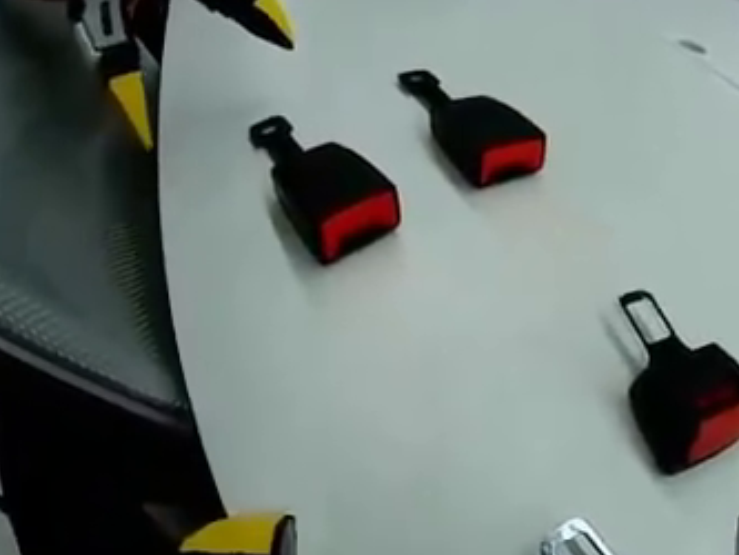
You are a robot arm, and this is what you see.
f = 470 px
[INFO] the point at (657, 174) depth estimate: 0.297 meters
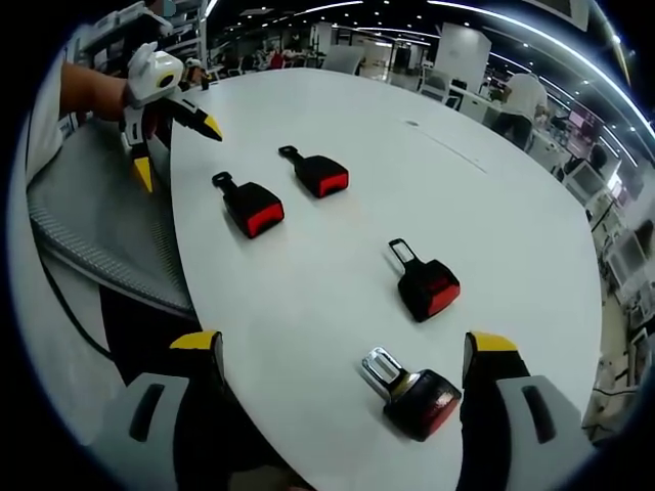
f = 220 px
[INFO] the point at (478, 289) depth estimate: 0.217 meters
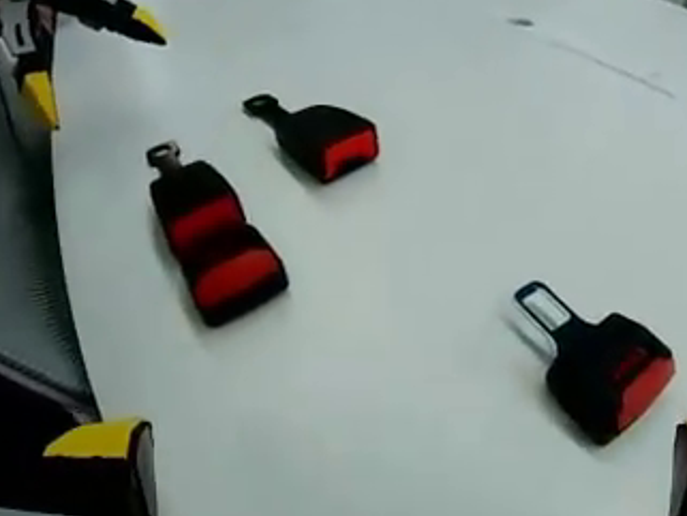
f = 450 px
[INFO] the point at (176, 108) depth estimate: 0.440 meters
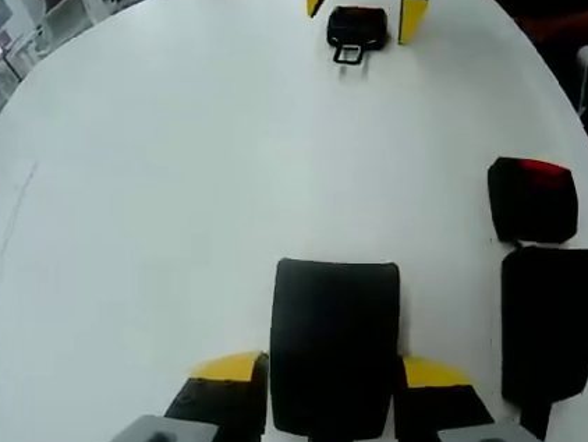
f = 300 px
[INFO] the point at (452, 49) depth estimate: 0.208 meters
